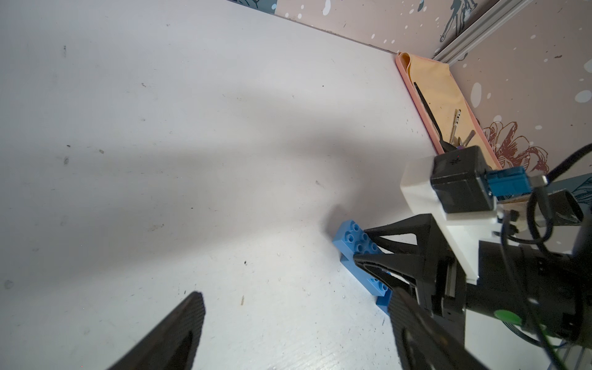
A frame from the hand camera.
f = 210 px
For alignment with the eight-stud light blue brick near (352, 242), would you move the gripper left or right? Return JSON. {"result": "right"}
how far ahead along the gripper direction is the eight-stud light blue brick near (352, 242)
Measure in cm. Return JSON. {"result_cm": 11}
